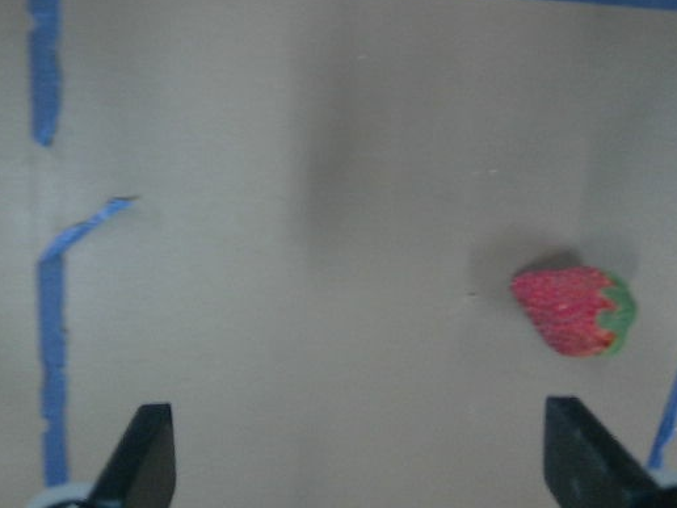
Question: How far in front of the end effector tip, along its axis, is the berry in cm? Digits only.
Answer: 4.1

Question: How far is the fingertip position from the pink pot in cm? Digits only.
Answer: pink pot not visible

